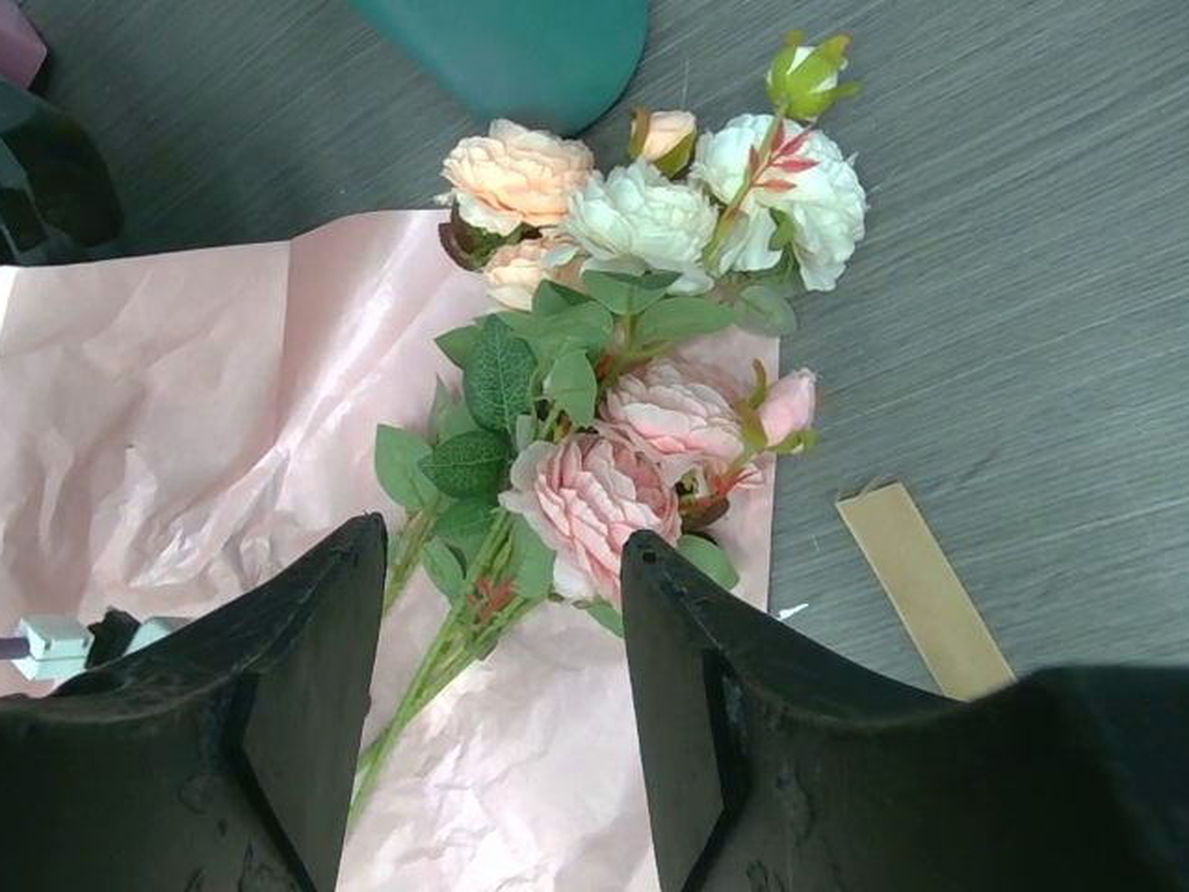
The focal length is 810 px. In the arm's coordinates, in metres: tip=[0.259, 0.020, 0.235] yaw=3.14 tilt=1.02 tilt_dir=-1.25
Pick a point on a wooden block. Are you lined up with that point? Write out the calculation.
Wooden block: at (940, 617)
Spot straight below the gripper: (736, 516)
Offset right in the image ≈ 0.076 m
Offset up in the image ≈ -0.038 m
Image right, in the arm's axes = (cos(yaw), sin(yaw)) = (cos(3.14), sin(3.14)) = (-1.000, 0.002)
Image up, in the arm's axes = (-sin(yaw), cos(yaw)) = (-0.002, -1.000)
Move = offset right · image right + offset up · image up = 0.076 · (-1.000, 0.002) + (-0.038) · (-0.002, -1.000) = (-0.076, 0.038) m
Target = tip + move = (0.259, 0.020) + (-0.076, 0.038) = (0.183, 0.058) m
Distance to move = √((-0.076)² + 0.038²) = 0.085 m
Lined up (within 0.02 m)? 0.085 ≥ 0.02, so no
